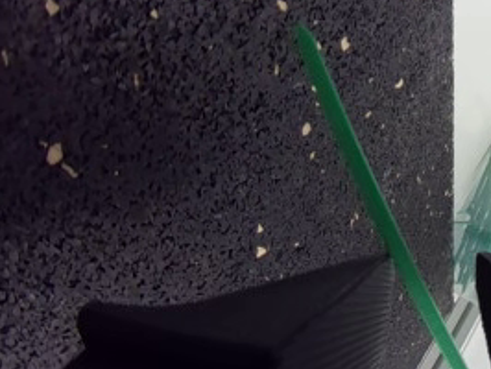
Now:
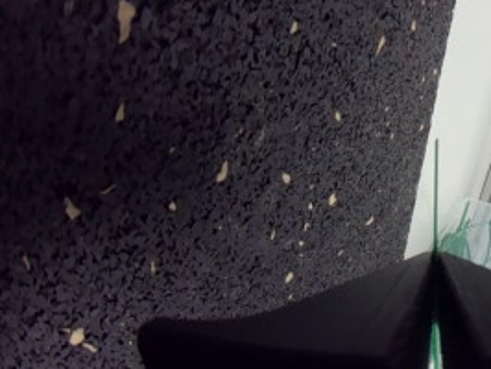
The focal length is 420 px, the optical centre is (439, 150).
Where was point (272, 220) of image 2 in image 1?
[275, 50]
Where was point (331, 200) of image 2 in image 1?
[345, 43]
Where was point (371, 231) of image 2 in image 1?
[406, 97]
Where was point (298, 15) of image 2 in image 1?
out of view
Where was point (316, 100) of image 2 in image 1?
out of view
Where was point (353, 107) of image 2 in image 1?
out of view
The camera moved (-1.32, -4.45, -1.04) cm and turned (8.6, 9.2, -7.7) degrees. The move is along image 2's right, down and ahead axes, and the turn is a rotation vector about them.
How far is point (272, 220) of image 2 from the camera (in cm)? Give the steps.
Same point in image 1: (275, 50)
Lens distortion: too large to triangulate
Depth ≈ 12.8 cm
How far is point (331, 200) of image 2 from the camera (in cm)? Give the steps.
Same point in image 1: (345, 43)
Lens distortion: small
Corrected for the turn = (345, 43) rotated by (-8.6, -9.2, 7.7) degrees = (287, 88)
Parallax in y = 88 - 200 = -112 px
Pixels from centre = 88 - 150 = -62 px
Depth = (focal length · move down - pixels from centre · move ahead) / parallax = (420 · (-4.45) - (-62) · (-1.04)) / (-112) = (-1869 - 64.48) / (-112) = -1933.48 / (-112) = 17.3 cm
